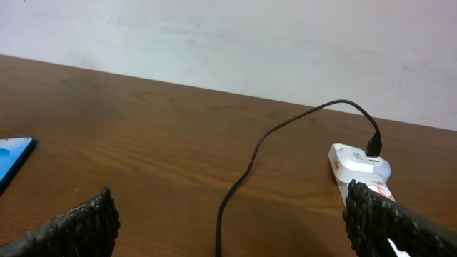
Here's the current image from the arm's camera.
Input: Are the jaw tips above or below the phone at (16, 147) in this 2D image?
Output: below
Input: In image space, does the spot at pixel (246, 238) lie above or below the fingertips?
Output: below
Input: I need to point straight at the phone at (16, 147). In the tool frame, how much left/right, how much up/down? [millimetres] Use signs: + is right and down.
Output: [-319, 101]
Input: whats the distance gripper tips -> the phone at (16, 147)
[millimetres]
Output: 406
